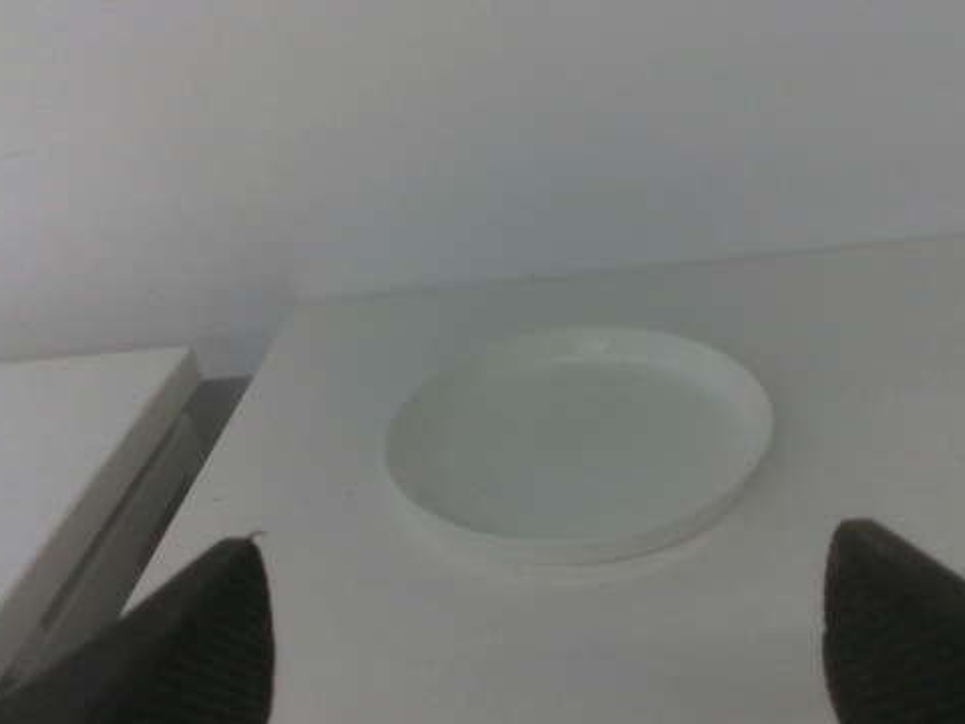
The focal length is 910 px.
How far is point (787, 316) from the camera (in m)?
0.540
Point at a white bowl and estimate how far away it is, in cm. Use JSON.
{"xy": [580, 437], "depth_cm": 45.2}
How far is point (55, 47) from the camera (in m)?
0.557
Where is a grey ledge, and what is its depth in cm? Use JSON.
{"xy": [17, 463], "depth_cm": 50.1}
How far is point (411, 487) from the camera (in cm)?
42.1
